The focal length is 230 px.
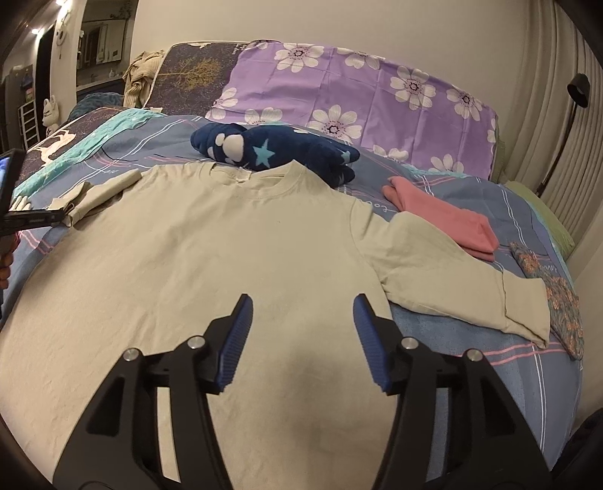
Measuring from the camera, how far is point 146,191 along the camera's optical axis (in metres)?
0.313

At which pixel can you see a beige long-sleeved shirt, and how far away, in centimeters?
[234, 241], 26.0 centimeters

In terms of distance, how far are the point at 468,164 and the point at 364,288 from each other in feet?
3.600

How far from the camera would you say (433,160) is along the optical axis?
3.004ft

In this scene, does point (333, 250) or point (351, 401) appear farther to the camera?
point (333, 250)

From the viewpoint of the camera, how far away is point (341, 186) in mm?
447

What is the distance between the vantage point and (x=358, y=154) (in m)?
0.504

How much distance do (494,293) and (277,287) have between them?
0.296 m

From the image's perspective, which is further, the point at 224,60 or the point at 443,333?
the point at 224,60

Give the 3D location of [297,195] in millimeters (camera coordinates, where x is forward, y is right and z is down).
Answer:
(366, -7, -69)

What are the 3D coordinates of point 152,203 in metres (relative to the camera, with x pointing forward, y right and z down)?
(0.290, -0.222, -0.053)

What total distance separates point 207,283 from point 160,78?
1.391 metres

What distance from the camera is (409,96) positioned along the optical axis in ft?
2.852

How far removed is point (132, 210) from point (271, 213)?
0.694 feet

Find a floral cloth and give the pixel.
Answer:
(554, 297)

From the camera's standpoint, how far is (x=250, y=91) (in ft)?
3.047

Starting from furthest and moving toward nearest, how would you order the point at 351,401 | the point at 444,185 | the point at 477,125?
the point at 477,125, the point at 444,185, the point at 351,401

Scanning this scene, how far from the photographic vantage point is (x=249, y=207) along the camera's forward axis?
0.317 metres

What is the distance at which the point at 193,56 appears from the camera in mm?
888
